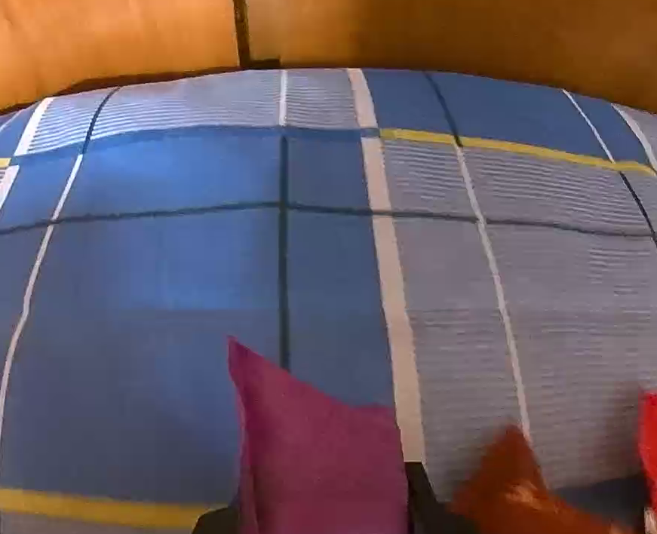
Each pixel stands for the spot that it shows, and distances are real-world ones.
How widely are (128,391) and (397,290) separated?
3.67 inches

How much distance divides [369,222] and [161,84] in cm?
14.6

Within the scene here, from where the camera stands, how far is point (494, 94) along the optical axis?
0.771 feet

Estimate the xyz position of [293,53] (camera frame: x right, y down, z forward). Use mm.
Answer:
(-21, -129, 258)

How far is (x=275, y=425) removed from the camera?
97 millimetres

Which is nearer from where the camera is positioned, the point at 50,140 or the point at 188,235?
the point at 188,235

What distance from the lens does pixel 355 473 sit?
3.70 inches

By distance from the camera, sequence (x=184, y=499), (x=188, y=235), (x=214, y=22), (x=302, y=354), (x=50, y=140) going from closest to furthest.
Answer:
(x=184, y=499), (x=302, y=354), (x=188, y=235), (x=50, y=140), (x=214, y=22)

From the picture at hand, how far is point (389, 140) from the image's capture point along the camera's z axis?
199 millimetres

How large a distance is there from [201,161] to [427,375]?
0.12 meters

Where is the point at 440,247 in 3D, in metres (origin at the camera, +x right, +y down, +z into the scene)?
(0.041, -0.008, 0.168)

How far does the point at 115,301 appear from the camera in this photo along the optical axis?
0.15 meters

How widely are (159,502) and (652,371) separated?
17.9cm

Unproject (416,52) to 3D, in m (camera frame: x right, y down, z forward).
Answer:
(0.052, -0.133, 0.259)

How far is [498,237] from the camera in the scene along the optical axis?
0.17m

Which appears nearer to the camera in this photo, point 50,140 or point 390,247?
point 390,247

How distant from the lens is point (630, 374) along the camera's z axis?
0.470ft

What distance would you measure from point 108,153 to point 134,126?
0.065 feet

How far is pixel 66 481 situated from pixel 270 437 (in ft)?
0.23

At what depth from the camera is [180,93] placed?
8.50 inches

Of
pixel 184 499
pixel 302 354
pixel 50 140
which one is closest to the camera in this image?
pixel 184 499

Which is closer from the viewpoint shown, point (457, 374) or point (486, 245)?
point (457, 374)

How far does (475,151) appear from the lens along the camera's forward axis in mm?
202
